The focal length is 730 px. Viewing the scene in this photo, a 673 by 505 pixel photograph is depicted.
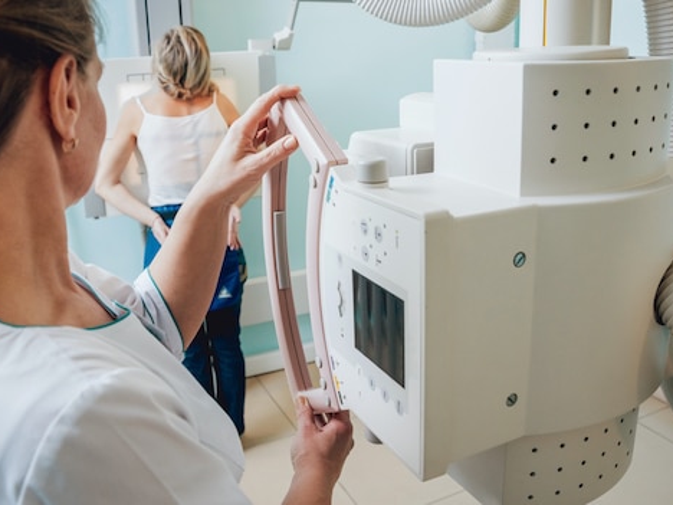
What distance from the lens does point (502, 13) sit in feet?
3.64

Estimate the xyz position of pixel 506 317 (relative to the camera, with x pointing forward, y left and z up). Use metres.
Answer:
(0.73, -0.17, -0.06)

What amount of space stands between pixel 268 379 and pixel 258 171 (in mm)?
2244

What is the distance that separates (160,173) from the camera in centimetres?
243

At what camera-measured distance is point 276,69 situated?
2870 mm

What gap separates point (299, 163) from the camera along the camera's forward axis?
3.03 m

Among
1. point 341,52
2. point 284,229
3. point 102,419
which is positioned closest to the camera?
point 102,419

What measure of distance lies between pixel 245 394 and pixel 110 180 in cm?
98

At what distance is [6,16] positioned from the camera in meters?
0.64

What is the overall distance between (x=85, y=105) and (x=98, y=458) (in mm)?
363

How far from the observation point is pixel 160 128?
2380 millimetres

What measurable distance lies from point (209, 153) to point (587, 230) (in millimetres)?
1883

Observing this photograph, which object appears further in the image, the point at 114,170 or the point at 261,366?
the point at 261,366

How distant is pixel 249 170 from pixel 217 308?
1.63 meters

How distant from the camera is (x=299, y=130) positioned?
2.89 feet

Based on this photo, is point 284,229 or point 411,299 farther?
point 284,229

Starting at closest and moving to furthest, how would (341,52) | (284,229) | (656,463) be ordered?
(284,229)
(656,463)
(341,52)

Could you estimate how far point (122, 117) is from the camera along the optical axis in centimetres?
241

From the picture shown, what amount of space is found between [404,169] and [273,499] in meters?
1.66

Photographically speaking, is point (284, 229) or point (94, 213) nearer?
point (284, 229)

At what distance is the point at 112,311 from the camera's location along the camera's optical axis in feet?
2.91

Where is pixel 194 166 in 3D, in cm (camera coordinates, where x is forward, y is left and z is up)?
(245, 48, 29)

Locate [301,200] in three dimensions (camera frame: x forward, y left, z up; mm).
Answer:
(3049, 147, 217)
